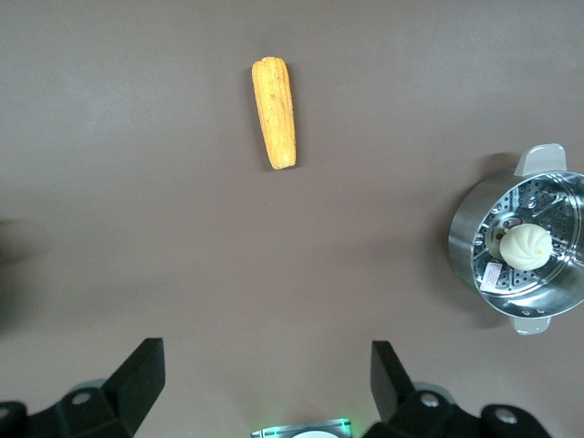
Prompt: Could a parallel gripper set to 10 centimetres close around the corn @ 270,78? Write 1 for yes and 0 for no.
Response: 1

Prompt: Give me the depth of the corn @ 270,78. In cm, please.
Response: 48.6

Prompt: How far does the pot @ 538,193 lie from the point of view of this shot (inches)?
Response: 23.4

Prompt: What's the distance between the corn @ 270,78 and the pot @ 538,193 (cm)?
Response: 48.5

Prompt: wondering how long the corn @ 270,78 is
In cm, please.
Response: 15.3

